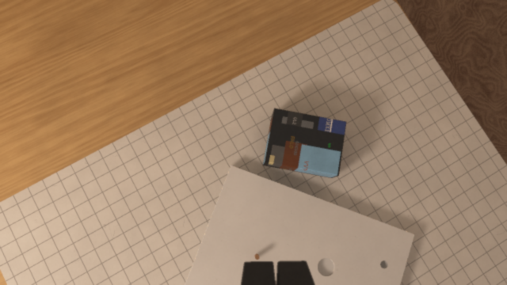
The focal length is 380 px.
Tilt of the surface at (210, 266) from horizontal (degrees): 0°
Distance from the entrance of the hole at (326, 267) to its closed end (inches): 0.2 inches
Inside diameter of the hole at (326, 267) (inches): 0.7 inches
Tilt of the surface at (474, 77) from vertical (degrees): 0°
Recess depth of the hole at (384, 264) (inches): 0.3 inches
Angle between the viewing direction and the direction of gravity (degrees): 10°
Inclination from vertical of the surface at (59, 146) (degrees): 90°
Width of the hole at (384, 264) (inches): 0.3 inches
